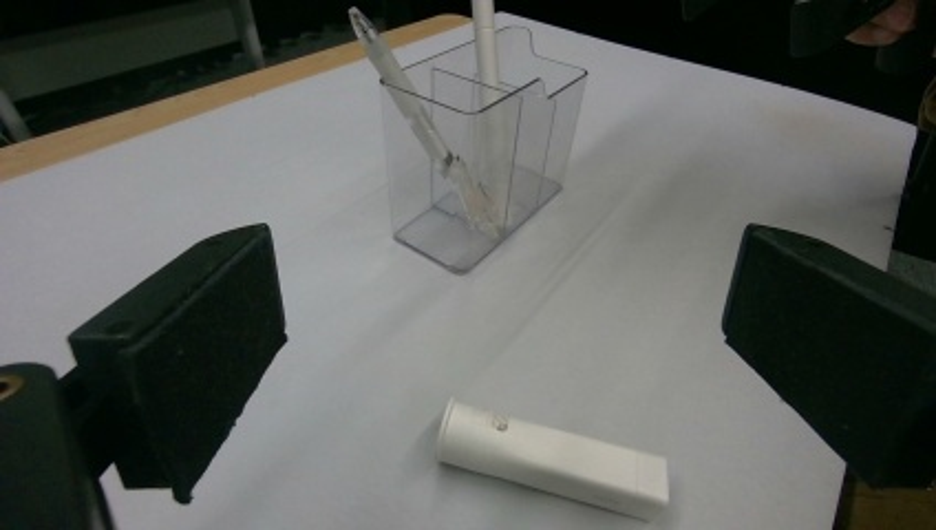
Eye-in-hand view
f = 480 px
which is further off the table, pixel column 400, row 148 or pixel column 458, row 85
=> pixel column 458, row 85
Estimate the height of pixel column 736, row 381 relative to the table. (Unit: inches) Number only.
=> 0.0
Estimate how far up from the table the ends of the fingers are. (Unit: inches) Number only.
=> 4.8
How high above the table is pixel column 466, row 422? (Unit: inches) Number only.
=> 0.9
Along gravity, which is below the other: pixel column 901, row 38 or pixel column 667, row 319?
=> pixel column 667, row 319
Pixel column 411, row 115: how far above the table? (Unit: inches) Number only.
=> 3.6
